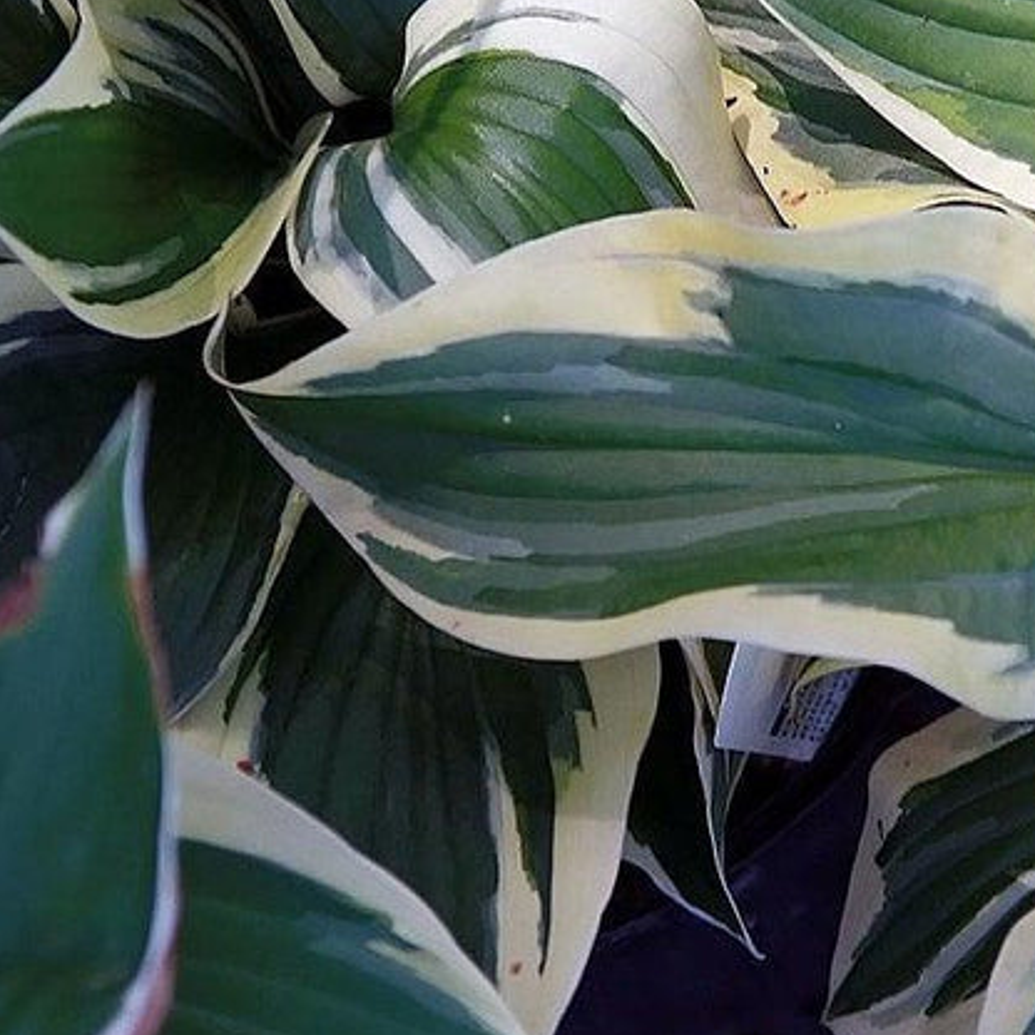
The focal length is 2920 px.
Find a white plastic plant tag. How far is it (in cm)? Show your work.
Position in the image: (777, 705)
Edge pixels: (717, 715), (847, 695)
Apparent size = sqrt((847 - 717)^2 + (715 - 695)^2) = 132 px
Actual size: about 2.3 cm
Distance = focal length * actual size / apparent size = 2920 * 2.3 / 132 = 50.9 cm
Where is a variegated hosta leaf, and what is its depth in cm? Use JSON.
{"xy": [772, 449], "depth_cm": 45.4}
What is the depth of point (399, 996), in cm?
43.7
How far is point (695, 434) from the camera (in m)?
0.454
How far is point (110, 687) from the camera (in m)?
0.356
